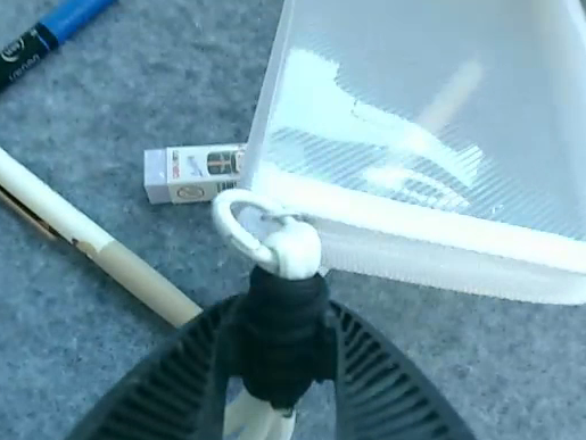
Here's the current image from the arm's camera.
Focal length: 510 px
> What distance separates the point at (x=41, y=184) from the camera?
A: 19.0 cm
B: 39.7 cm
A
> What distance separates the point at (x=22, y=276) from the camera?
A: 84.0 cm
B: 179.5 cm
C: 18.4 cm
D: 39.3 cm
C
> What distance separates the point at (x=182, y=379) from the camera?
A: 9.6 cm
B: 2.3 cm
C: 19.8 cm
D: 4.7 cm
A
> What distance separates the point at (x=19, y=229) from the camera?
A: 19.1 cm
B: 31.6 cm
A
